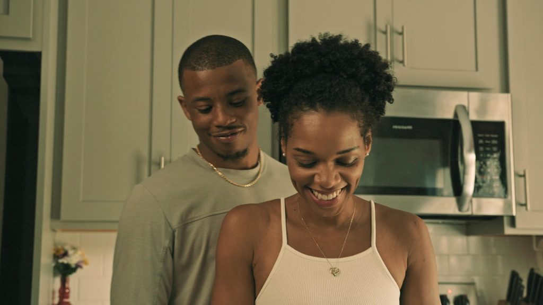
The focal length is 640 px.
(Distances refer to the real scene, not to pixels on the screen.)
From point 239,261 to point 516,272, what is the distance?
6.13ft

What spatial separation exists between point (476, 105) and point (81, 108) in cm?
140

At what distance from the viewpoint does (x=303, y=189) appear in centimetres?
116

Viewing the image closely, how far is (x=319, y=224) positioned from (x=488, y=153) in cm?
128

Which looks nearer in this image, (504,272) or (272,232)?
(272,232)

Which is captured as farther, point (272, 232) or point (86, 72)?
point (86, 72)

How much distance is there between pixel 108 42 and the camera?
224cm

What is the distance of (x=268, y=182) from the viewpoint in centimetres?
147

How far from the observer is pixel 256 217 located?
4.06 feet

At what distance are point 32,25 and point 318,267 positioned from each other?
1363 mm

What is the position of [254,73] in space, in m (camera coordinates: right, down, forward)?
(-0.04, -0.17, 1.40)

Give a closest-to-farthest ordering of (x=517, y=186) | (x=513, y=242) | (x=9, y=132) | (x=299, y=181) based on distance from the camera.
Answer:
(x=299, y=181) < (x=9, y=132) < (x=517, y=186) < (x=513, y=242)

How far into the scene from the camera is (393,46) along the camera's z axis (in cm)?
237

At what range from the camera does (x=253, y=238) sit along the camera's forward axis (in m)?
1.21

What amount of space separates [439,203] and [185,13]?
113 centimetres

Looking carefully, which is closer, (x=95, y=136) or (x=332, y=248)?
(x=332, y=248)

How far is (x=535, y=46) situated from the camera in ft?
8.10

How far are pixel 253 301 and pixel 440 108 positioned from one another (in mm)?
1392

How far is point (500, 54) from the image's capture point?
2438mm

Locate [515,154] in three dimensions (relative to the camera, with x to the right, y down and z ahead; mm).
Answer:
(910, 7, 2396)

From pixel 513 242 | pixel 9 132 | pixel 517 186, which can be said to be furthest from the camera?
pixel 513 242

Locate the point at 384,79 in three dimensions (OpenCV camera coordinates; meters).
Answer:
(0.22, -0.14, 1.23)

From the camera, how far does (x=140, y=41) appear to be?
88.8 inches
